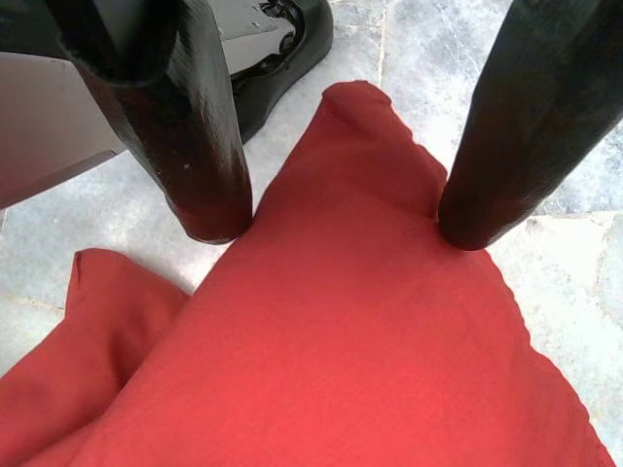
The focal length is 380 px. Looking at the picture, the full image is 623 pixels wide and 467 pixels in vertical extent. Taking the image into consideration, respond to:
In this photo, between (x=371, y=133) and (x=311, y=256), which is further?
(x=371, y=133)

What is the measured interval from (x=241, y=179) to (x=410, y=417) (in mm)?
56

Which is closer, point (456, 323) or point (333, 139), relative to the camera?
point (456, 323)

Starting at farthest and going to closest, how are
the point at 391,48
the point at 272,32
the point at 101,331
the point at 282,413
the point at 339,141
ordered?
the point at 391,48
the point at 272,32
the point at 101,331
the point at 339,141
the point at 282,413

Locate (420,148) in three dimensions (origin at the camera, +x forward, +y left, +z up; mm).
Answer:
(113, -31, 26)

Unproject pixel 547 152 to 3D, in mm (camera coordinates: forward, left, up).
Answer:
(60, -37, 14)

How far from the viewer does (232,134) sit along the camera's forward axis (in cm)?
6.9

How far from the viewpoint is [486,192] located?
71mm

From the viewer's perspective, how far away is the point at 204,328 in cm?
7.4

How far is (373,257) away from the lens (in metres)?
0.082

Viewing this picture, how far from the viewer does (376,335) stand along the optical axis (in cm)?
7.5

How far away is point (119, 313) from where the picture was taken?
0.869 ft

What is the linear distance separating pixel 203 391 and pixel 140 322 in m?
0.225

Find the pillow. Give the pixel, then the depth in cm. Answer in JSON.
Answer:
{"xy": [342, 359], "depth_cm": 7.2}

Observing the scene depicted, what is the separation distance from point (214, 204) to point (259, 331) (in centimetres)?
2.6

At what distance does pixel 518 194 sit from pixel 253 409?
61 mm

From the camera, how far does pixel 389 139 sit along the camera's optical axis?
0.108m

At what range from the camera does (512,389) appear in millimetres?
87
